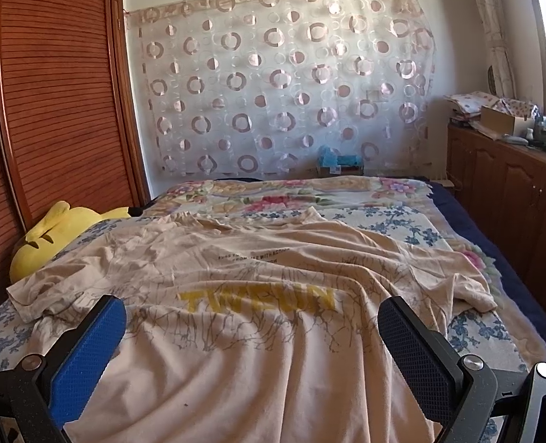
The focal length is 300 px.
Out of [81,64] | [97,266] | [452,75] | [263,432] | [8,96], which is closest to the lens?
[263,432]

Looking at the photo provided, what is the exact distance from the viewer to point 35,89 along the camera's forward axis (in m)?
0.740

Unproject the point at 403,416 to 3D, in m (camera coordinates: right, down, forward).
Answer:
(0.102, 0.147, 0.176)

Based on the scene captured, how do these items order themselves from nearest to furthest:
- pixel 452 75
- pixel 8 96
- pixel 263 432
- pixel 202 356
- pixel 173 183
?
pixel 263 432
pixel 202 356
pixel 8 96
pixel 452 75
pixel 173 183

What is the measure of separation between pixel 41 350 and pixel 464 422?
0.365 m

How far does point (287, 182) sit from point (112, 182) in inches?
34.78

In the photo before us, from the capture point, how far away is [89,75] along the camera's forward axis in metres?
1.025

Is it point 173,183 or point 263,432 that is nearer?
point 263,432

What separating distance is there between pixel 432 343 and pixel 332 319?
23.1cm

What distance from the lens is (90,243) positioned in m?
0.465

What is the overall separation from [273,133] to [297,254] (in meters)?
1.884

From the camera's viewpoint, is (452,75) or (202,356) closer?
(202,356)

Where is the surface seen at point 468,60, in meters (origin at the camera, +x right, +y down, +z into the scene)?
(1.533, -1.211, 1.696)

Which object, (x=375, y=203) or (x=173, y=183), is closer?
(x=375, y=203)

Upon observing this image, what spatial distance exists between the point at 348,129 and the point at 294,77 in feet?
1.776

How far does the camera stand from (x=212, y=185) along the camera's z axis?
1.578m

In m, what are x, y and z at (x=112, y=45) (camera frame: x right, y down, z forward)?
(-0.773, -0.867, 1.135)

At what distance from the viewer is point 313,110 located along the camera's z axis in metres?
2.051

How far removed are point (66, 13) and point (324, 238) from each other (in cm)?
131.9

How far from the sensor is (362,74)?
1884 mm

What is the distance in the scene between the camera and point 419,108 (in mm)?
1888

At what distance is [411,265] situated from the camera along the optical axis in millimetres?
349

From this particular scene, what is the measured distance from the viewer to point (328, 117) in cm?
206.0
